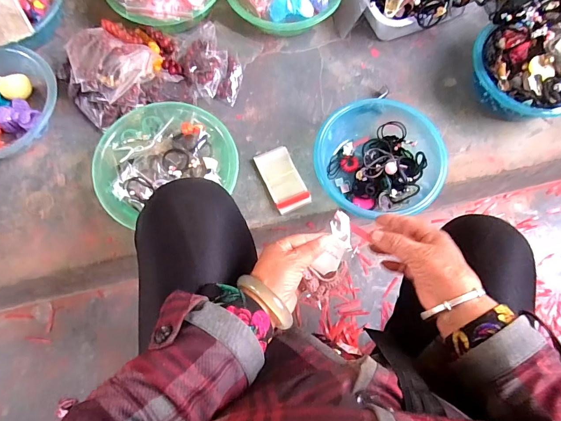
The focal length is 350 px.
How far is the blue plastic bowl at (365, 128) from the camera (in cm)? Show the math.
Opposite edges: (313, 159), (449, 159)
Physical size ≈ 24.7 cm
Apparent size = 449 - 313 = 136 px
Distance from the camera = focal length × physical size / apparent size = 350 × 24.7 / 136 = 63.6 cm
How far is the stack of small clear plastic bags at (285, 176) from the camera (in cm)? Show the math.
Opposite edges: (268, 151), (297, 209)
Physical size ≈ 12.1 cm
Apparent size = √((297 - 268)² + (209 - 151)²) = 65 px
Distance from the camera = focal length × physical size / apparent size = 350 × 12.1 / 65 = 65.2 cm
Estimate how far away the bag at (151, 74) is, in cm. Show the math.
Opposite edges: (67, 88), (236, 56)
Physical size ≈ 32.3 cm
Apparent size = √((236 - 67)² + (88 - 56)²) = 172 px
Distance from the camera = focal length × physical size / apparent size = 350 × 32.3 / 172 = 65.7 cm
